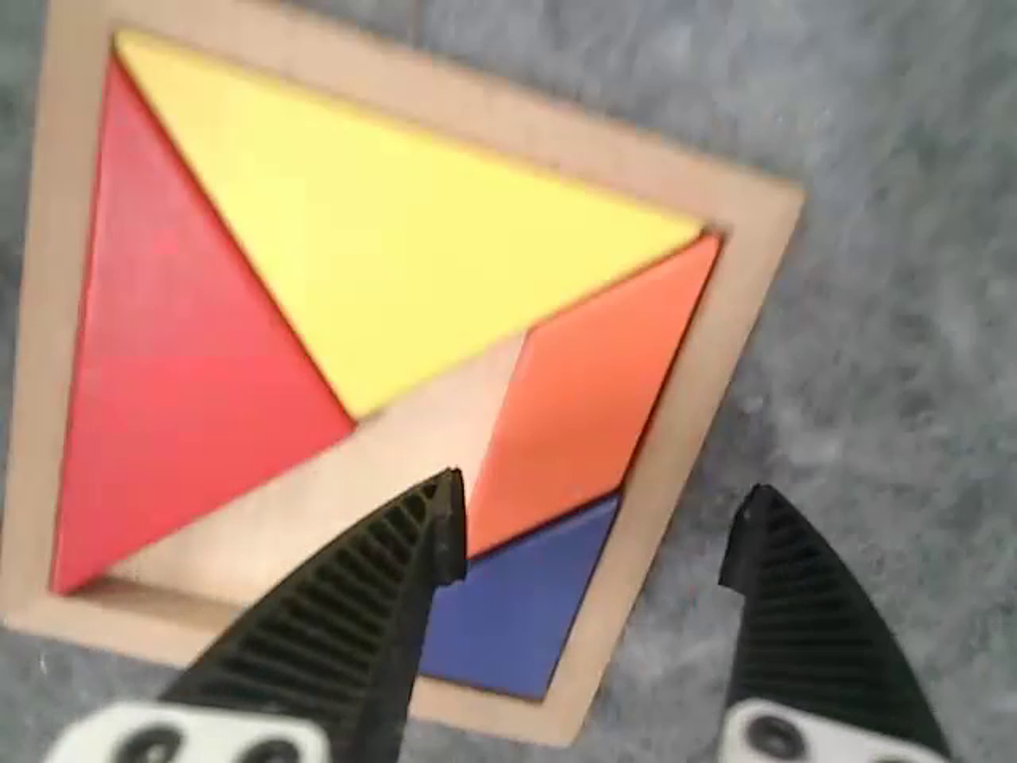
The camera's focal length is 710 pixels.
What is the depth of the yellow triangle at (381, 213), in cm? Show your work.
True span ≈ 4.6 cm
Edges: (326, 377), (411, 125)
Apparent span = √((411 − 326)² + (377 − 125)²) = 266 px
Distance = focal length × true span ÷ apparent span = 710 × 4.6 ÷ 266 = 12.3 cm
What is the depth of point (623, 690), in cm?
16.3
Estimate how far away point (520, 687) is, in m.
0.155
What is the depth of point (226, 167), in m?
0.117
